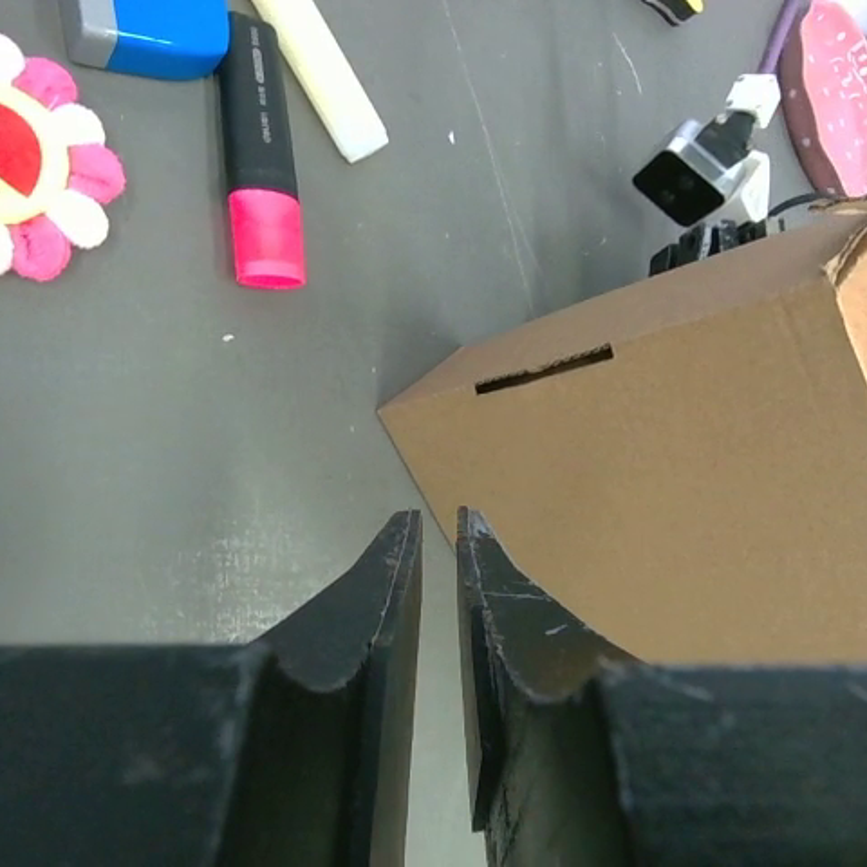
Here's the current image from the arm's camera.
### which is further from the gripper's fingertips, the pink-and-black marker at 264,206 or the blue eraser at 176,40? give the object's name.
the blue eraser

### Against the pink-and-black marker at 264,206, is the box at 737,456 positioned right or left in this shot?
right

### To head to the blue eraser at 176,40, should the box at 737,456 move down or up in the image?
up

